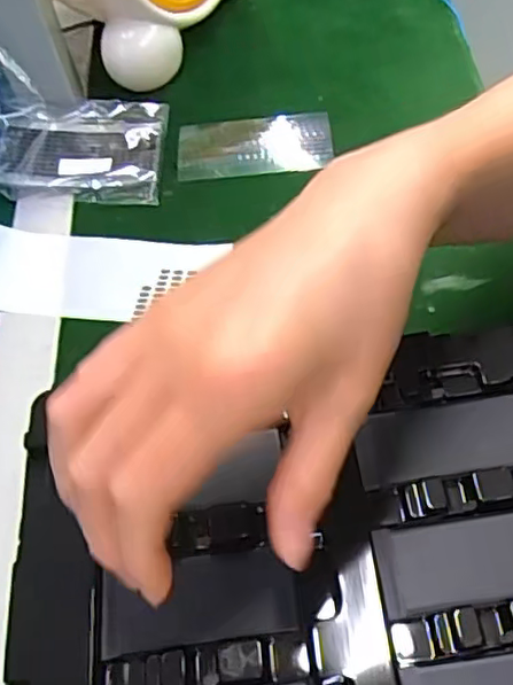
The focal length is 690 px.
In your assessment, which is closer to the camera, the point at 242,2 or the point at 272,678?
the point at 272,678

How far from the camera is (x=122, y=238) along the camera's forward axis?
18.09 inches

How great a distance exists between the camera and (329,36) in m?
0.569

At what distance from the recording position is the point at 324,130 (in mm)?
506

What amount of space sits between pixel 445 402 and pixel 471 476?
0.038m

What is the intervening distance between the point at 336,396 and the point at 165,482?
59 mm

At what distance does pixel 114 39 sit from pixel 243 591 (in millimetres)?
410

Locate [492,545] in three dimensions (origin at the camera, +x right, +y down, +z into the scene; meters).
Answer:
(0.096, 0.082, 0.267)

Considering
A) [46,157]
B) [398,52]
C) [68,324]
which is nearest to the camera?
[68,324]

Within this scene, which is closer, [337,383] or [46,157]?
[337,383]

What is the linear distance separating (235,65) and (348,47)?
9.1 cm

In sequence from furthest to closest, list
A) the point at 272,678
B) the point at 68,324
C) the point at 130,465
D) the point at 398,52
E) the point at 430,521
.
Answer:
the point at 398,52, the point at 68,324, the point at 430,521, the point at 272,678, the point at 130,465

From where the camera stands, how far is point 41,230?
18.47 inches

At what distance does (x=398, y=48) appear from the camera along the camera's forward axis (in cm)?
56.1

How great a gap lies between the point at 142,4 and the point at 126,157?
0.105 meters

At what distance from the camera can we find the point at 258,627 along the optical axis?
261 millimetres

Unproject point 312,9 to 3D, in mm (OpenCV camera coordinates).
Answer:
(48, -274, 597)

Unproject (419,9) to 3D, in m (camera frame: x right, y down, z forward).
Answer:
(0.134, -0.269, 0.582)

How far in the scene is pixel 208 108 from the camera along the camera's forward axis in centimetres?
53.2

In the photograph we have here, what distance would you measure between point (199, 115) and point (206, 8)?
3.80 inches

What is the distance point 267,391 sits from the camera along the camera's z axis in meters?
0.200

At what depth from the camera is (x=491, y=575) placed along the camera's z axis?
260 mm
